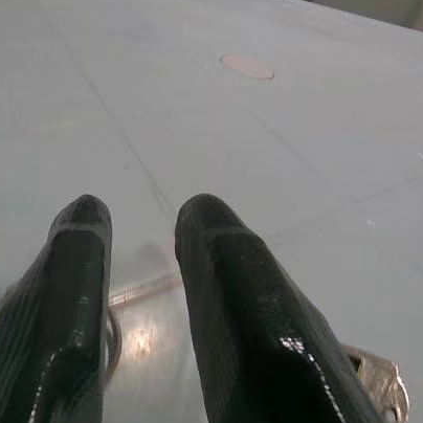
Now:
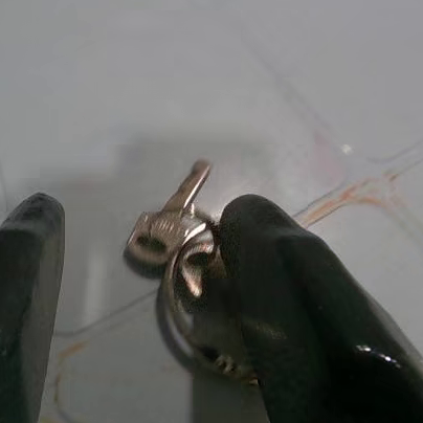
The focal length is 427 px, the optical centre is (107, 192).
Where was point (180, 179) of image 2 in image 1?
hidden
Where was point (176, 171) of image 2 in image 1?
hidden
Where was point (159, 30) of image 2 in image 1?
[69, 140]
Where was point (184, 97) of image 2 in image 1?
[79, 191]
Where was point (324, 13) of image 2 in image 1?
[186, 148]
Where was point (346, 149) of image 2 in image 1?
hidden
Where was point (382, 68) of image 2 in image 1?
[216, 191]
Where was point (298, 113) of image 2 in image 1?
[156, 213]
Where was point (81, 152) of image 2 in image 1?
out of view
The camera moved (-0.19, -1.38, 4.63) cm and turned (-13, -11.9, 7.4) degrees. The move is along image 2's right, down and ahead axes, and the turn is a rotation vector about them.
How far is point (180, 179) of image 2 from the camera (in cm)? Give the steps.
Same point in image 1: hidden, so can't triangulate
Depth by eye ≈ 12.6 cm
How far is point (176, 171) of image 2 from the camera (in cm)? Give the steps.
Same point in image 1: hidden, so can't triangulate
Depth by eye ≈ 12.8 cm
